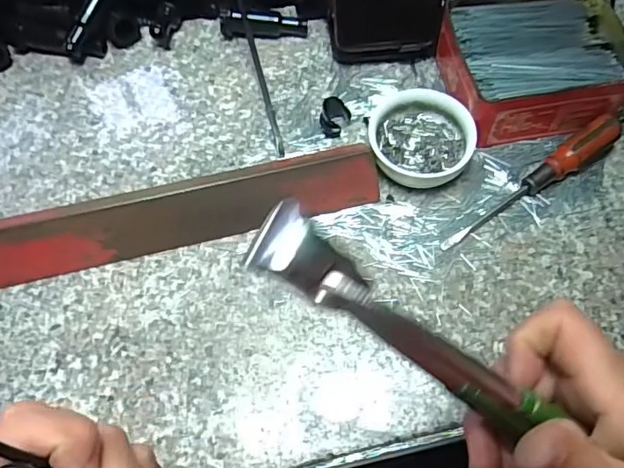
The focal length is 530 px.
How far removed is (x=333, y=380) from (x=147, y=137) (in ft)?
0.727

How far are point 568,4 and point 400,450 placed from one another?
350mm

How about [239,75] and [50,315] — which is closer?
[50,315]

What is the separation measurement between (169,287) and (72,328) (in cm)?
6.1

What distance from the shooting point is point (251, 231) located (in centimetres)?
36.1

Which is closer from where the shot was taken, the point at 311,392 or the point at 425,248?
the point at 311,392

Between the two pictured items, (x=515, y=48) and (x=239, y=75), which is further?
(x=239, y=75)

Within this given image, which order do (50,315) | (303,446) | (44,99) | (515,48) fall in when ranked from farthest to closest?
(44,99) → (515,48) → (50,315) → (303,446)

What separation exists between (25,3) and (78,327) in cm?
25.3

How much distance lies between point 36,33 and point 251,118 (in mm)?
174

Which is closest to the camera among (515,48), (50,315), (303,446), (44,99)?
(303,446)

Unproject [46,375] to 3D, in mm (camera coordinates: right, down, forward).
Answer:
(-153, 83, 324)

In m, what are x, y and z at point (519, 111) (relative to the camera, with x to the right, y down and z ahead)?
(0.141, -0.083, 0.355)

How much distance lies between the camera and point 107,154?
39.7 cm

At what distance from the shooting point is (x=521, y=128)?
37.1 cm

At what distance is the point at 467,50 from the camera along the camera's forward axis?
1.257ft

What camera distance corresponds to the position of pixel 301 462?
0.291 m

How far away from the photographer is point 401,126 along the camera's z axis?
386 mm

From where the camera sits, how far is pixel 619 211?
35.5cm

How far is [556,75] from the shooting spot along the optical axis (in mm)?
364

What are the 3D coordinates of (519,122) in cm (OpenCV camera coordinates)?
(14.5, -7.8, 36.4)

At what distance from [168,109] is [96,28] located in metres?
0.082

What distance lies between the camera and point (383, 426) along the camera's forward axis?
29.7 cm
